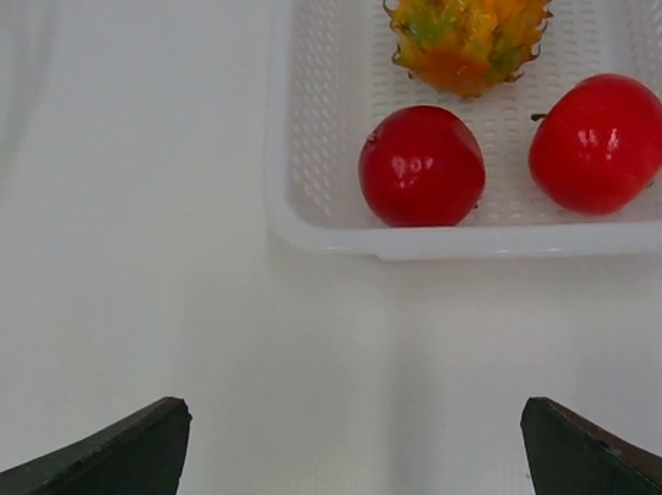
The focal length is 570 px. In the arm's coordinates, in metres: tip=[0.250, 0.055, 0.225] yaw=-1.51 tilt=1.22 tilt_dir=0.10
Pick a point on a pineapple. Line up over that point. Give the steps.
Pineapple: at (470, 23)
Going straight down, the gripper lands at: (395, 480)
Gap right in the image ~ 0.053 m
Gap up in the image ~ 0.251 m
Image right, in the arm's axes = (cos(yaw), sin(yaw)) = (cos(-1.51), sin(-1.51)) = (0.061, -0.998)
Image up, in the arm's axes = (-sin(yaw), cos(yaw)) = (0.998, 0.061)
Move = gap right * image right + gap up * image up = 0.053 * (0.061, -0.998) + 0.251 * (0.998, 0.061) = (0.254, -0.038) m
Goal = tip + move = (0.250, 0.055) + (0.254, -0.038) = (0.504, 0.017) m
Length of the move = sqrt(0.254**2 + (-0.038)**2) = 0.257 m
Lined up before the move (within 0.02 m)? 0.257 >= 0.02, so no
